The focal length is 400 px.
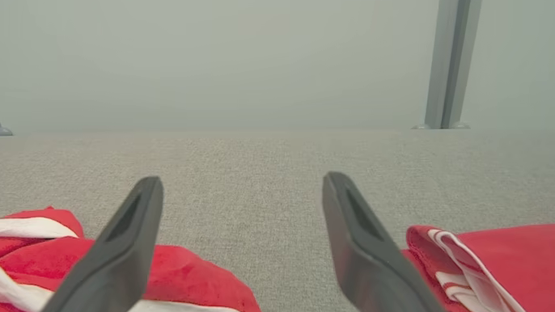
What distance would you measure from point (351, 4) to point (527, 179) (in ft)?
1.49

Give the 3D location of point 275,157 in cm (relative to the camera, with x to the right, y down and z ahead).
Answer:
(-0.4, 0.2, 43.3)

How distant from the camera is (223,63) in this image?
0.79m

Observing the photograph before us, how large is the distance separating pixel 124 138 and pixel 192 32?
0.34 metres

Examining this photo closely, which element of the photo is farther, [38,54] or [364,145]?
[38,54]

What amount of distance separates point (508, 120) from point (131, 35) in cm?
75.2

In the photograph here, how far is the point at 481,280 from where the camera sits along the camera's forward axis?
23.5cm

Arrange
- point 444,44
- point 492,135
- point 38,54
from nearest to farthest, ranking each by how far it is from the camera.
point 492,135, point 444,44, point 38,54

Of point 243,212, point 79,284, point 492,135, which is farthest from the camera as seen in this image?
point 492,135

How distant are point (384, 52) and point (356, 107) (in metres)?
0.12

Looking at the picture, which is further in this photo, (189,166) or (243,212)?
(189,166)

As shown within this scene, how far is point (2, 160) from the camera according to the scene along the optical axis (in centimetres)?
46.0

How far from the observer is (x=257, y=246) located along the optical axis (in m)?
0.30

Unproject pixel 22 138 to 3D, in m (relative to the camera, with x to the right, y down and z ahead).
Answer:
(-0.361, -0.024, 0.529)

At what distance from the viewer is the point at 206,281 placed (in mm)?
224

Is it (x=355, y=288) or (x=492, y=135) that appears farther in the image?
(x=492, y=135)

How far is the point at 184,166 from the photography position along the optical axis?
0.42 meters

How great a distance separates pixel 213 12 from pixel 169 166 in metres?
0.43

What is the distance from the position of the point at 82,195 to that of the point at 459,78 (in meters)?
0.68

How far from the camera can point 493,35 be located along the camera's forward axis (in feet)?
2.38

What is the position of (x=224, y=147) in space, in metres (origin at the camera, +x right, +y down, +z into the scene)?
(-0.063, -0.009, 0.463)

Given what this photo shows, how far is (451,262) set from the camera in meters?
0.26

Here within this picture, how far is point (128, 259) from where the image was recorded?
0.08 m
